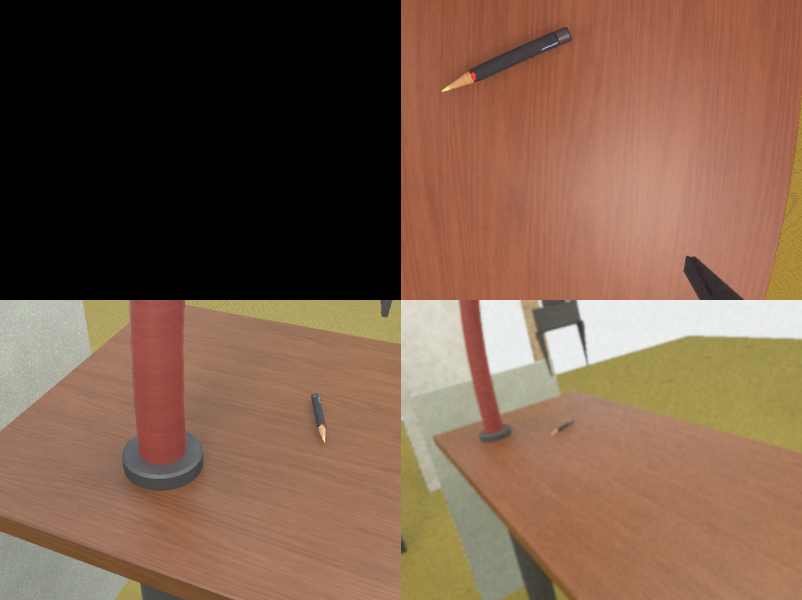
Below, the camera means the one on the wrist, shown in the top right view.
### left or right to line up w/ the pen near (513,58)?
Left

### How far does the hand need to go straight ahead to be even with the pen near (513,58)? I need it in mm. A rough figure will do. Write numbers in words.
One hundred forty-nine millimetres

### Based on the wrist camera, what up or down move of the end effector aligns it with the pen near (513,58)? I need it in mm. A rough figure will do. Write numbers in words.
Sixty-nine millimetres up

